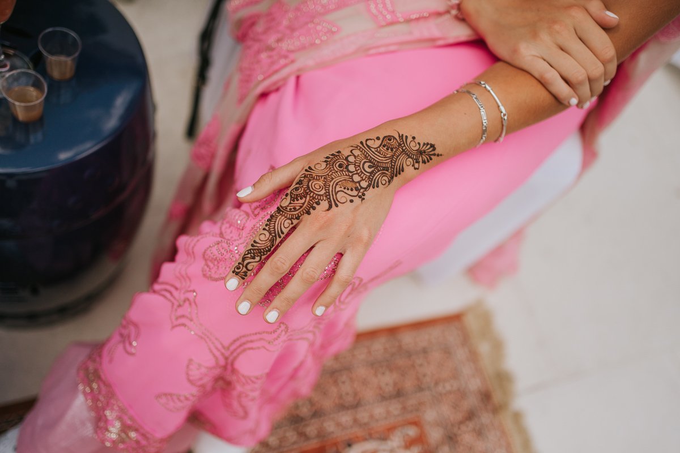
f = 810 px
How wide is the plastic cup of tea at (x=60, y=51) where the fingers would close on it in centimetres?
Approximately 4.6 cm
How much distance lies between the silver chain bracelet at (x=500, y=109) and the plastic cup of tea at (x=60, y=51), point to point in centimetres?
Approximately 39.6 cm
